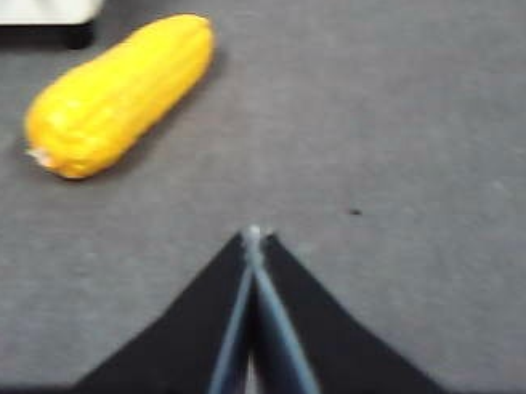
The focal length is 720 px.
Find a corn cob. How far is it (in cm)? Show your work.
Pixel: (119, 93)
Endpoints: (94, 58), (153, 126)
Apparent size = √((153 − 94)² + (126 − 58)²) = 90 px
Actual size ≈ 4.3 cm
Depth = focal length × actual size ÷ apparent size = 720 × 4.3 ÷ 90 = 34.4 cm
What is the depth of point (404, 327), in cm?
26.2
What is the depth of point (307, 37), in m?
0.45
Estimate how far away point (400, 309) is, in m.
0.27
